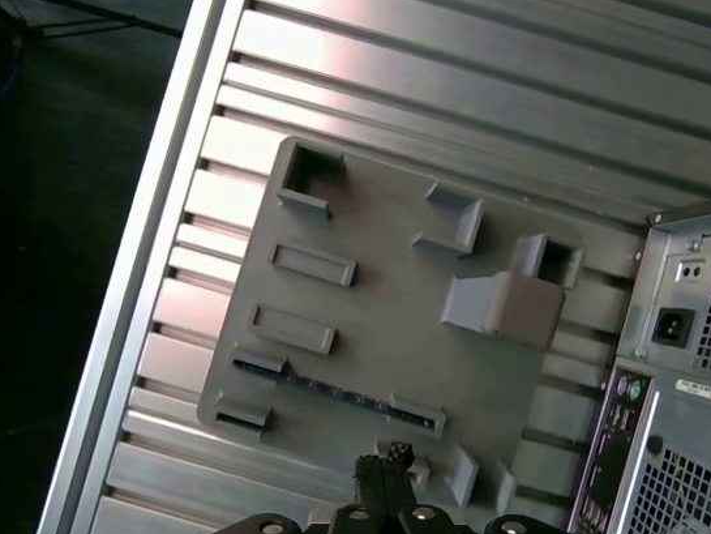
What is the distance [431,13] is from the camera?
371 mm

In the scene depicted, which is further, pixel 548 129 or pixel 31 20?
pixel 31 20

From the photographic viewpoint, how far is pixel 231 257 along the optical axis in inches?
14.23

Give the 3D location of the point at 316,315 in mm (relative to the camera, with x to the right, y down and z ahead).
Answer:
(-27, 33, 353)

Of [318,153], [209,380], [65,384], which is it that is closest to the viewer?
[318,153]

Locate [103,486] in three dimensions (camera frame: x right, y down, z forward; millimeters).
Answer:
(-177, 154, 355)

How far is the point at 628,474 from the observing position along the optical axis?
30.0 centimetres

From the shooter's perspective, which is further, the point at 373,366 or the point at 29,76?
the point at 29,76

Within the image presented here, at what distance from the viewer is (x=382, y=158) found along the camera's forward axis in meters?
0.37

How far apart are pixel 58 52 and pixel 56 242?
45.9 centimetres

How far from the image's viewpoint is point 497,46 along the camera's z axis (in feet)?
1.21

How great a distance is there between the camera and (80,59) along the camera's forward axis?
1.23m

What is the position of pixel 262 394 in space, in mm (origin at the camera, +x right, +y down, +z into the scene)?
(-63, 87, 351)

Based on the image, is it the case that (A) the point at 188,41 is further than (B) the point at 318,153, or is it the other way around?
(A) the point at 188,41

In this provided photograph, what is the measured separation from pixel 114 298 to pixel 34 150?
1083 millimetres

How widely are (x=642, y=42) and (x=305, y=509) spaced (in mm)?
406

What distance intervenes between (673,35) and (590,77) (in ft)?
0.22

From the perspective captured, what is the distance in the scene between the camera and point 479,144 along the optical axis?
36.7cm

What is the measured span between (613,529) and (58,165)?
131.5 centimetres

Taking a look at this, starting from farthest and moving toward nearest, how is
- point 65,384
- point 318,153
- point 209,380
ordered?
point 65,384 > point 209,380 > point 318,153

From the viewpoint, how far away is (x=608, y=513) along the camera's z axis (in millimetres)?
309

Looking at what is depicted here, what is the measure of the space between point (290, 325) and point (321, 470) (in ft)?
0.34

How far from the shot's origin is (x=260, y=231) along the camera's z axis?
356mm
